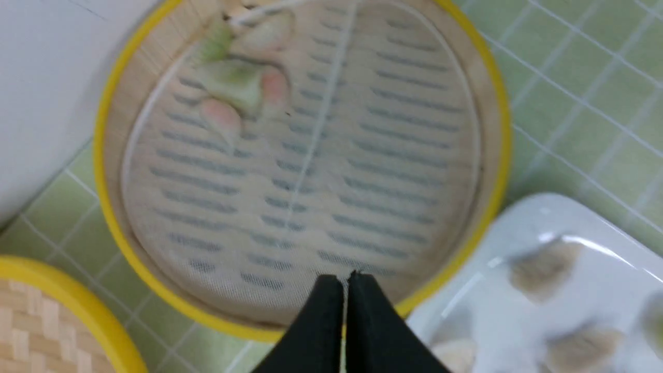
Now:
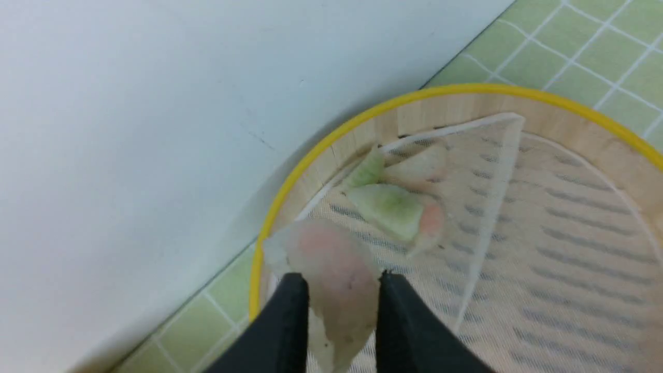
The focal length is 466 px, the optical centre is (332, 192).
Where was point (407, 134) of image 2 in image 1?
[254, 5]
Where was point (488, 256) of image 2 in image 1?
[328, 118]
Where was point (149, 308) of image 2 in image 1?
[10, 189]
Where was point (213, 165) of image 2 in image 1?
[35, 38]
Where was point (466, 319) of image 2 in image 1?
[307, 175]
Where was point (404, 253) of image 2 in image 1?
[254, 121]
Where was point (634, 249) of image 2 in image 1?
[446, 103]
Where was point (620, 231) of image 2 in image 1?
[437, 88]
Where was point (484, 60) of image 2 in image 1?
out of view
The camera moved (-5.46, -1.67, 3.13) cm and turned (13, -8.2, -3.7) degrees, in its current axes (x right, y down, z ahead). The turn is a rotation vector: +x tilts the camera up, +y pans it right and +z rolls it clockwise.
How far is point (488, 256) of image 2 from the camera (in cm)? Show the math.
In image 1: (328, 118)
Lens distortion: small
Corrected for the turn = (328, 118) rotated by (-13, 8.2, 3.7) degrees = (396, 226)
Parallax in x = 396 - 488 = -92 px
Pixels from centre = 396 - 332 = 64 px
Depth = (focal length · move right - pixels from centre · move ahead) / parallax = (466 · (-5.46) - 64 · 3.13) / (-92) = (-2544.36 - 200.32) / (-92) = -2744.68 / (-92) = 29.8 cm
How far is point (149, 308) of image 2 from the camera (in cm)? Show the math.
In image 1: (10, 189)
Lens distortion: small
Corrected for the turn = (10, 189) rotated by (-13, 8.2, 3.7) degrees = (93, 275)
Parallax in x = 93 - 149 = -56 px
Pixels from centre = 93 - 332 = -239 px
Depth = (focal length · move right - pixels from centre · move ahead) / parallax = (466 · (-5.46) - (-239) · 3.13) / (-56) = (-2544.36 - (-748.07)) / (-56) = -1796.29 / (-56) = 32.1 cm
